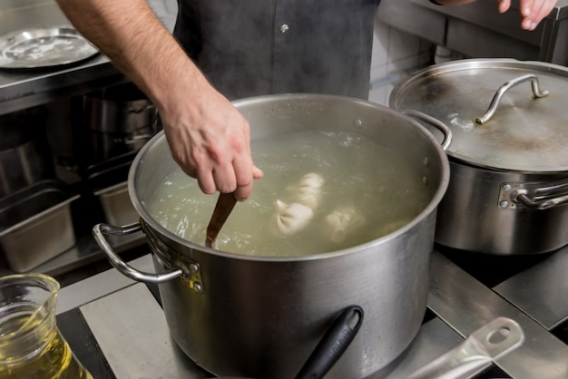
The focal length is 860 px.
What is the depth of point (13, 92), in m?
1.729
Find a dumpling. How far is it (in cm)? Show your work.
Pixel: (292, 217)
Opposite edges: (276, 219), (313, 213)
Size in the image = sqrt((313 - 276)^2 + (219 - 213)^2) = 37 px
True size: about 5.2 cm
Distance = focal length * true size / size in the image = 860 * 5.2 / 37 = 120.9 cm
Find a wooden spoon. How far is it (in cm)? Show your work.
Pixel: (220, 217)
Opposite edges: (206, 246), (230, 193)
Size in the image = sqrt((230 - 206)^2 + (246 - 193)^2) = 58 px
True size: about 7.1 cm
Distance = focal length * true size / size in the image = 860 * 7.1 / 58 = 105.3 cm
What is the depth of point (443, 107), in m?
1.268
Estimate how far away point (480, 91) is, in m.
1.308
